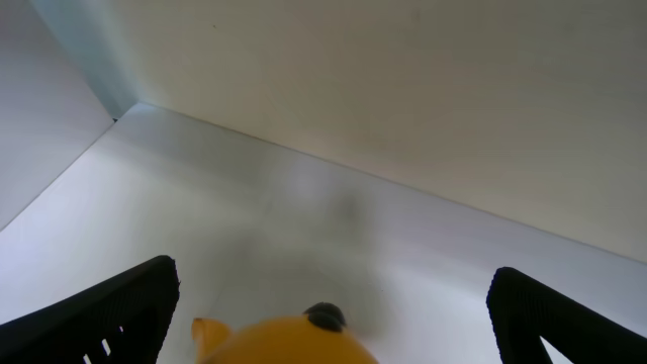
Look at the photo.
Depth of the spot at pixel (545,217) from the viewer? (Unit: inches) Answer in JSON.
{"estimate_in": 8.2}
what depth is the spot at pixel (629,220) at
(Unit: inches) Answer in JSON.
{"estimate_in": 7.3}
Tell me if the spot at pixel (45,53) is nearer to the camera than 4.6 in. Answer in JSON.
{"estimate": false}
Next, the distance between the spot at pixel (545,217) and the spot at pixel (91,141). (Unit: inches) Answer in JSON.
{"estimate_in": 13.2}
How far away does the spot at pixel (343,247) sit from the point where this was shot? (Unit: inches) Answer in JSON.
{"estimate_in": 8.3}
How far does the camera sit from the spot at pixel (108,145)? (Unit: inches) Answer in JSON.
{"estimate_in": 10.4}
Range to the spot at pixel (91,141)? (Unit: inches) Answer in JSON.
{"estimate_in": 10.3}
